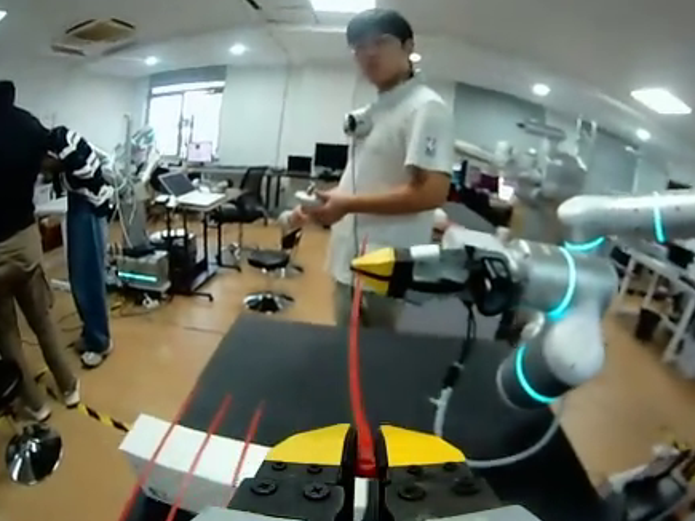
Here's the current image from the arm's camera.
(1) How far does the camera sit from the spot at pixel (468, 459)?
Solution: 438 mm
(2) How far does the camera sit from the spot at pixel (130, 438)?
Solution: 287 mm
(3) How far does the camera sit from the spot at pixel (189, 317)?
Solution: 2189 mm
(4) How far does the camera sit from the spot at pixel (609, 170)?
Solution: 4014 mm
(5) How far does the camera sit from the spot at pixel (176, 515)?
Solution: 298 mm
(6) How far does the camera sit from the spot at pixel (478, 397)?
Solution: 587 mm
